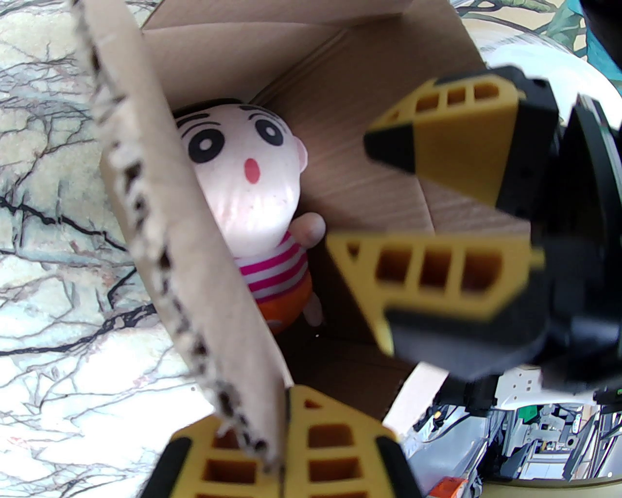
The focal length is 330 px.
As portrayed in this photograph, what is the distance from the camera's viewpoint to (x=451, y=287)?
0.064m

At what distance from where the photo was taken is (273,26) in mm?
125

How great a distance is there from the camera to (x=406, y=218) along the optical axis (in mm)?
192

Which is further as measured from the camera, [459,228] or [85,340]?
[85,340]

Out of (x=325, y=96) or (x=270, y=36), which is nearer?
(x=270, y=36)

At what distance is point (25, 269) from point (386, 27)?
11.10 inches

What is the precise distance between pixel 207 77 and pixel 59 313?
19.3 centimetres

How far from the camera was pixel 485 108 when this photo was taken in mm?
84

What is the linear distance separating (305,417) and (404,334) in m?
0.031

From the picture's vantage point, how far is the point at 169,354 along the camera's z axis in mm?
241

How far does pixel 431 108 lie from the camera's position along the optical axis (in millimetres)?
103

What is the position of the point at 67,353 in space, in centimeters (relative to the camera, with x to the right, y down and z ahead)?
(-16.1, 8.6, 19.0)

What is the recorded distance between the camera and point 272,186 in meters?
0.183

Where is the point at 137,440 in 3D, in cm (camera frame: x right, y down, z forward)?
(-12.1, 16.8, 20.8)

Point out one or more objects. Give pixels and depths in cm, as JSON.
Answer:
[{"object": "plush doll", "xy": [245, 187], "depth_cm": 17.6}]

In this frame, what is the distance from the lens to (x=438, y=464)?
49.5 cm

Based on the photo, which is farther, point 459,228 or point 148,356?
point 148,356

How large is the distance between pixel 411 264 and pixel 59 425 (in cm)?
26.8
